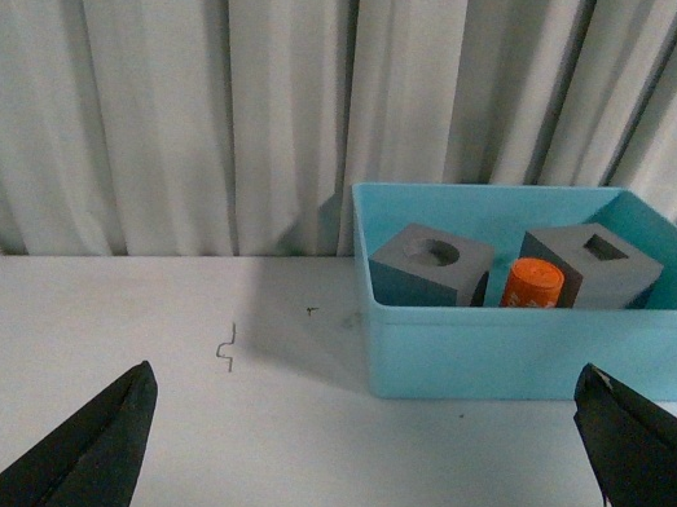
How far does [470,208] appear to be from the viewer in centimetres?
59.8

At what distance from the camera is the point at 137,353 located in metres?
0.47

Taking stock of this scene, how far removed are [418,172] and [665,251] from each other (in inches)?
10.11

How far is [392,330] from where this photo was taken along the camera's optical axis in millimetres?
394

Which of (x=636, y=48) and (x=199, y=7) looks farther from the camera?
(x=636, y=48)

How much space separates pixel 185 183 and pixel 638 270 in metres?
0.46

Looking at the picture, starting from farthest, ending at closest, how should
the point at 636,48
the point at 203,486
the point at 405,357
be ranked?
1. the point at 636,48
2. the point at 405,357
3. the point at 203,486

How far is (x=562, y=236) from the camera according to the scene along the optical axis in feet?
1.74

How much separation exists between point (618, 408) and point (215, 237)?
1.853ft

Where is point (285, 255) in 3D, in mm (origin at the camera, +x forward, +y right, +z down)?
(634, -66, 2)

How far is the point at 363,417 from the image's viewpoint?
16.74 inches

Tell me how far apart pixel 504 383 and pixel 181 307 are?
324 millimetres

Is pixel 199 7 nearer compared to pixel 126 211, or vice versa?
pixel 199 7

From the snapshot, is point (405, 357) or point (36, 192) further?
point (36, 192)

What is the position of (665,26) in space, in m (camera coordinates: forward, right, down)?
(0.514, 0.313, -0.218)

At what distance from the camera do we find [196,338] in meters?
0.50

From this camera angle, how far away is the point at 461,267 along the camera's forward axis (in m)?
0.47

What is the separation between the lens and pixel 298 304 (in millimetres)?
552

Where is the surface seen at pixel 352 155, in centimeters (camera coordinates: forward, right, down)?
(55.6, 1.5, -10.4)

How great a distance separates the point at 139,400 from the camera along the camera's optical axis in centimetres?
9.0

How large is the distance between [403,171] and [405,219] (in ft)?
0.18

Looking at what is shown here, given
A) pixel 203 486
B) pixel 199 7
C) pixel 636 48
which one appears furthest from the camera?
pixel 636 48

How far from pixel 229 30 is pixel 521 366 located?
1.308ft
